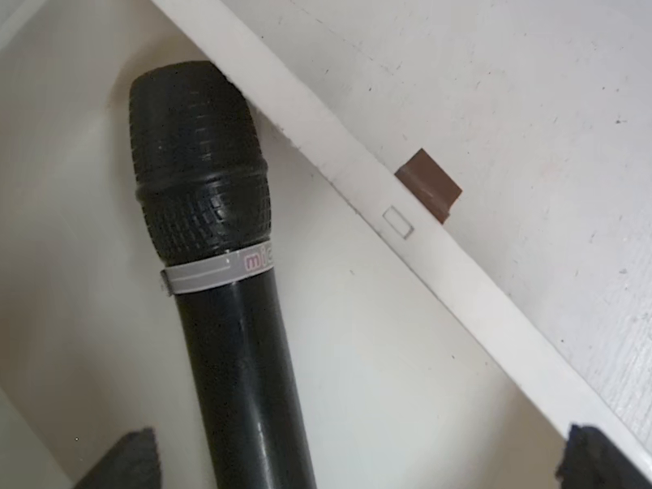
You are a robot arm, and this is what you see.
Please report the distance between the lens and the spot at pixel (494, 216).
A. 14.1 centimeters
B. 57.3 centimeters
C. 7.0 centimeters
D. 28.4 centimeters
D
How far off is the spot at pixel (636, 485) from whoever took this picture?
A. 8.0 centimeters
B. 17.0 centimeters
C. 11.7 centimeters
A
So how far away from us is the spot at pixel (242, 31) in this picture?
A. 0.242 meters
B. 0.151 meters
B
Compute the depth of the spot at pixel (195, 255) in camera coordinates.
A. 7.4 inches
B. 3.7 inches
A
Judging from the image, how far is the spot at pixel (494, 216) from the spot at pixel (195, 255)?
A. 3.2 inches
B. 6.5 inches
B
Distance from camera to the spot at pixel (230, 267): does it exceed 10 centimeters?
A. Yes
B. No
A
